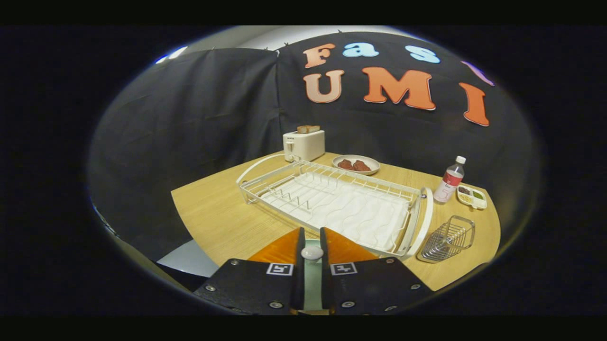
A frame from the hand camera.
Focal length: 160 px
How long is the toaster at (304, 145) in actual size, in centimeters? Probably 20.0 cm.
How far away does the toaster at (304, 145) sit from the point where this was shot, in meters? Estimated at 0.634 m.
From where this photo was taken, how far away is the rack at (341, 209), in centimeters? About 38.8 cm from the camera.
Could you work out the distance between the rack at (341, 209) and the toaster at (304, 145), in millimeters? Looks like 363 mm.
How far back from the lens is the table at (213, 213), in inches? Depth: 15.2 in.
